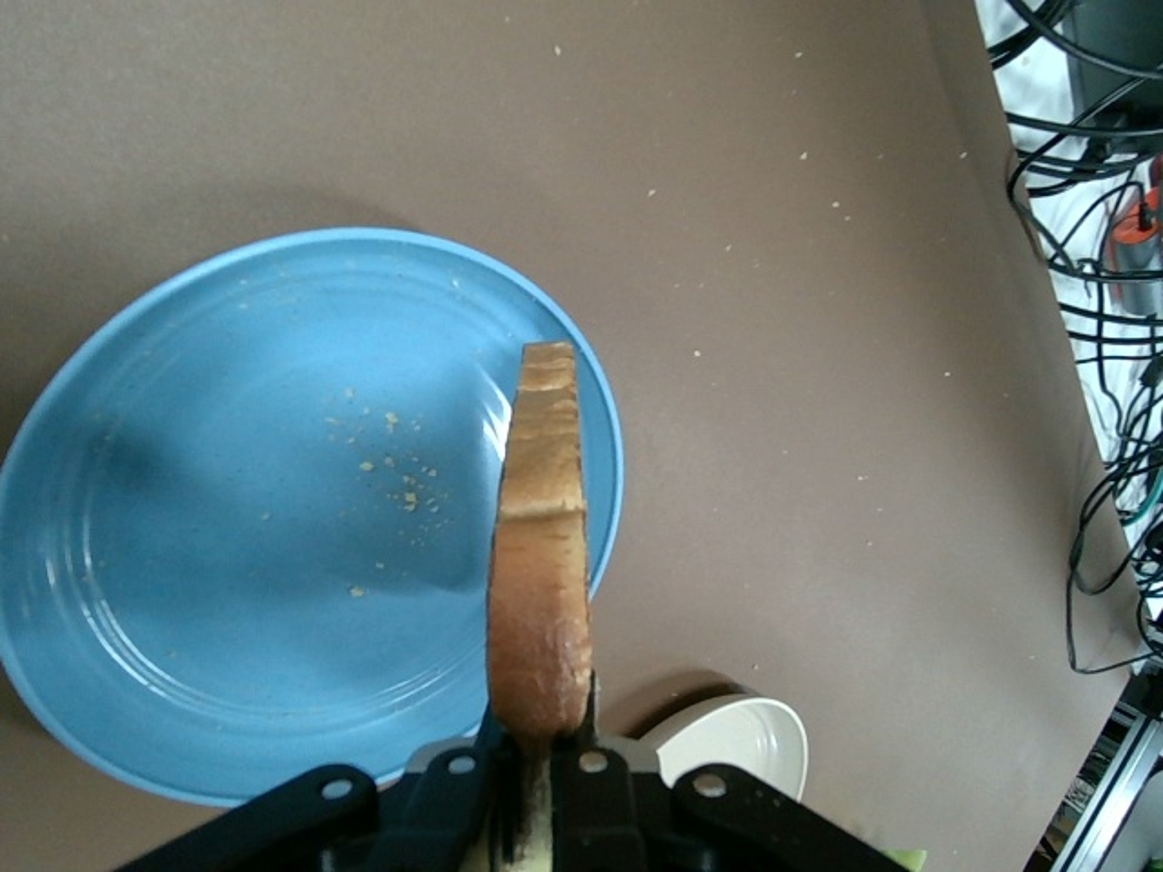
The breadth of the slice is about 0.7 inches.
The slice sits 5.0 inches from the camera.
